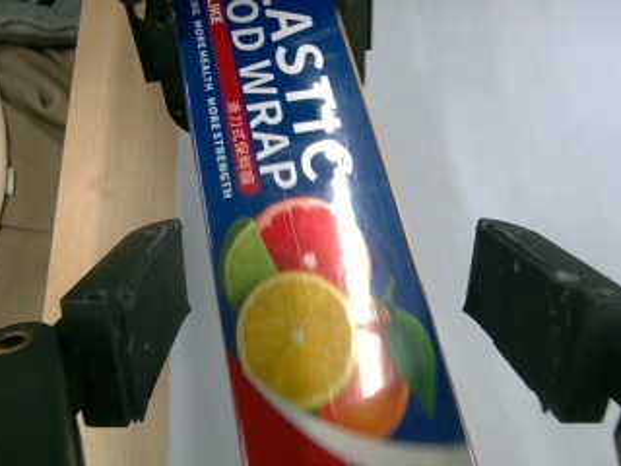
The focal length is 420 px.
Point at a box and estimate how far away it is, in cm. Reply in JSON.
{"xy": [321, 292], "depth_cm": 9.8}
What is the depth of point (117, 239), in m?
0.231
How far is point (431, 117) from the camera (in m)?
0.238
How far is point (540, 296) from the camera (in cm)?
7.6
